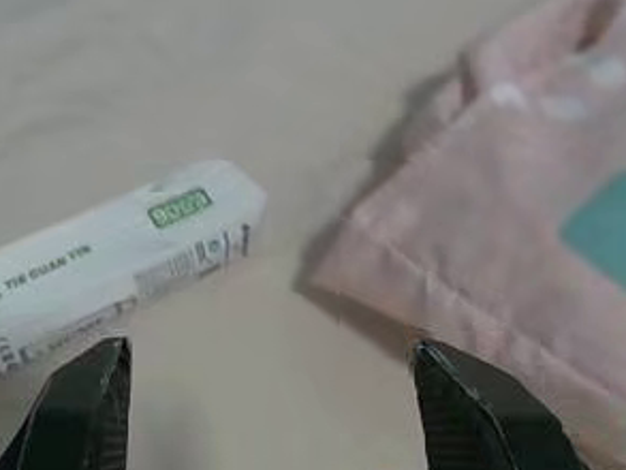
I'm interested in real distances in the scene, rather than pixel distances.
**How far is pixel (86, 18) away from pixel (377, 163)? A rough figure will do.**
Around 16 centimeters.

**Give the depth of pixel (372, 244) relative to the camera. A rough figure will do.**
Around 32 centimeters.

**Could you tell me how far apart pixel (97, 398) and pixel (180, 223) really are? A rough figure will do.**
Around 25 centimeters.

**Under 20 centimeters from the camera, pixel (605, 56)?**
No.

**Estimate the distance between the camera and pixel (97, 398). A rough figure will do.**
Around 9 centimeters.

**does pixel (69, 174) exceed 70 centimeters in distance from the camera**
No.

**Out of pixel (377, 163) and pixel (180, 223), which is closer in?**
Pixel (180, 223).

